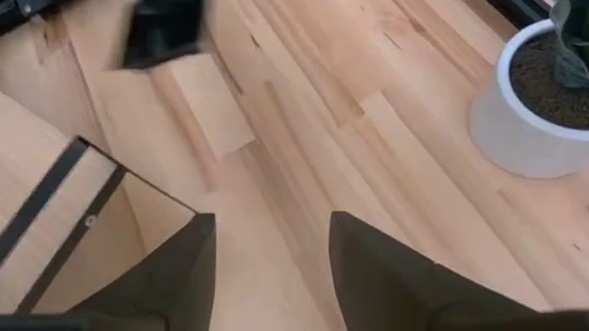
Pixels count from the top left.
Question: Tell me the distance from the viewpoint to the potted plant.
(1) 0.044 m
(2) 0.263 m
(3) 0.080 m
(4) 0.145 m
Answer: 2

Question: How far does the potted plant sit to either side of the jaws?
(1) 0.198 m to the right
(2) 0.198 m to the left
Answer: 1

